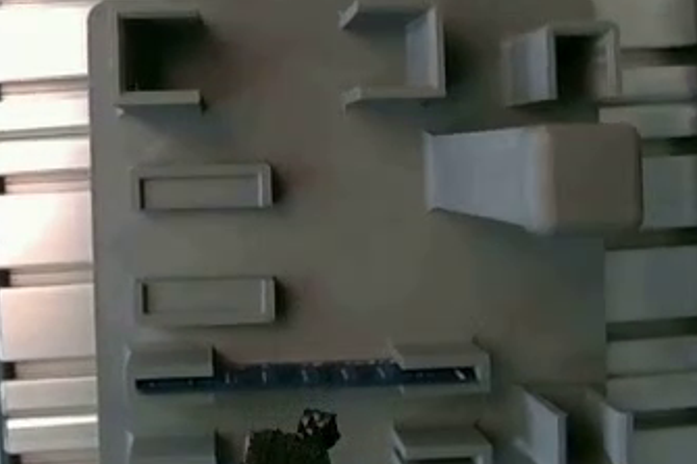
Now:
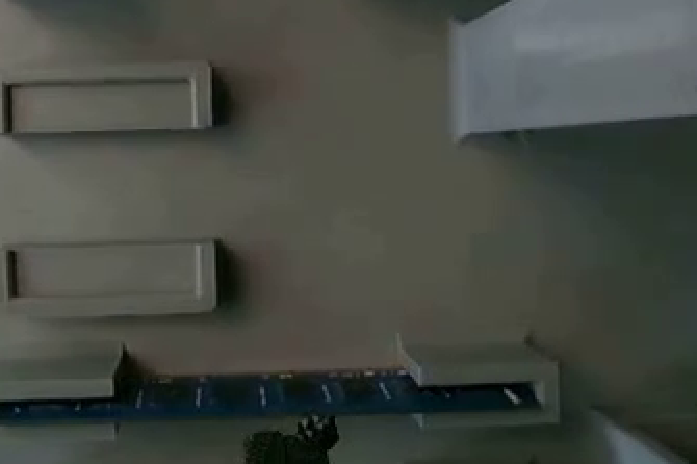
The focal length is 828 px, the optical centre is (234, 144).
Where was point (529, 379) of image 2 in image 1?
[472, 364]
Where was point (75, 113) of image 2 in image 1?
[184, 196]
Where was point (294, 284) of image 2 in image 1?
[323, 304]
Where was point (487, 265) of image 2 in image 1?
[449, 292]
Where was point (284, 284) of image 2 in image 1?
[316, 304]
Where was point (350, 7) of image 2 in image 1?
[359, 125]
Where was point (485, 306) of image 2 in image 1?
[447, 319]
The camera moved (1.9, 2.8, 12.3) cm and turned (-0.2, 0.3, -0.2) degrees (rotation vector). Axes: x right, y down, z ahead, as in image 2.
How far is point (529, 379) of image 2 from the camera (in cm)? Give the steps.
Match in image 1: (472, 364)
Lens distortion: small
Corrected for the turn = (472, 364) rotated by (0.2, -0.3, 0.2) degrees = (466, 361)
Disparity in x = 466 - 529 = -63 px
Pixels from centre = 466 - 234 = 232 px
Depth = (focal length * move right - pixels from centre * move ahead) / disparity = (828 * 1.9 - 232 * 12.3) / (-63) = (1573.2 - 2853.6) / (-63) = -1280.4 / (-63) = 20.3 cm
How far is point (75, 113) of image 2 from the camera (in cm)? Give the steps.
Match in image 1: (184, 196)
Lens distortion: small
Corrected for the turn = (184, 196) rotated by (0.2, -0.3, 0.2) degrees = (179, 193)
Disparity in x = 179 - 75 = 104 px
Pixels from centre = 179 - 234 = -55 px
Depth = (focal length * move right - pixels from centre * move ahead) / disparity = (828 * 1.9 - (-55) * 12.3) / 104 = (1573.2 - (-676.5)) / 104 = 2249.7 / 104 = 21.6 cm
